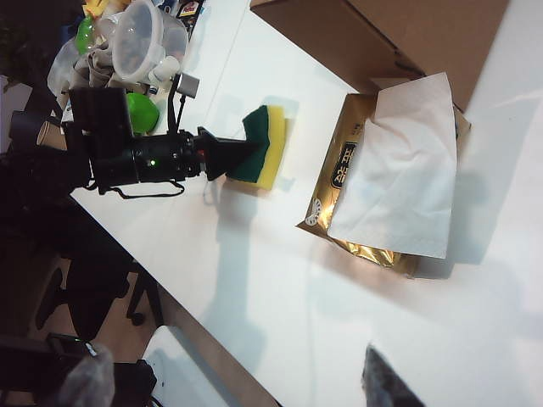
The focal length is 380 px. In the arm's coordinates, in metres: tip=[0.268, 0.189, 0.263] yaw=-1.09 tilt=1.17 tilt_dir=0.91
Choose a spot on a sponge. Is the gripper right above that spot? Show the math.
Sponge: at (265, 123)
Where the gripper would land: (524, 376)
Gap right in the picture ≈ -0.224 m
Gap up in the picture ≈ 0.297 m
Picture right, in the arm's axes = (cos(yaw), sin(yaw)) = (cos(-1.09), sin(-1.09)) = (0.462, -0.887)
Picture up, in the arm's axes = (-sin(yaw), cos(yaw)) = (0.887, 0.462)
Move = gap right × picture right + gap up × picture up = -0.224 × (0.462, -0.887) + 0.297 × (0.887, 0.462) = (0.160, 0.336) m
New position = tip + move = (0.268, 0.189) + (0.160, 0.336) = (0.428, 0.525) m
Distance to move = √(0.160² + 0.336²) = 0.372 m
Lined up (within 0.02 m)? 0.372 ≥ 0.02, so no
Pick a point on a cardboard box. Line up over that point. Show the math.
Cardboard box: at (366, 40)
Where the gripper would land: (524, 376)
Gap right in the picture ≈ -0.014 m
Gap up in the picture ≈ 0.200 m
Picture right, in the arm's axes = (cos(yaw), sin(yaw)) = (cos(-1.09), sin(-1.09)) = (0.462, -0.887)
Picture up, in the arm's axes = (-sin(yaw), cos(yaw)) = (0.887, 0.462)
Move = gap right × picture right + gap up × picture up = -0.014 × (0.462, -0.887) + 0.200 × (0.887, 0.462) = (0.171, 0.105) m
New position = tip + move = (0.268, 0.189) + (0.171, 0.105) = (0.439, 0.294) m
Distance to move = √(0.171² + 0.105²) = 0.201 m
Already lined up (within 0.02 m)? 0.201 ≥ 0.02, so no
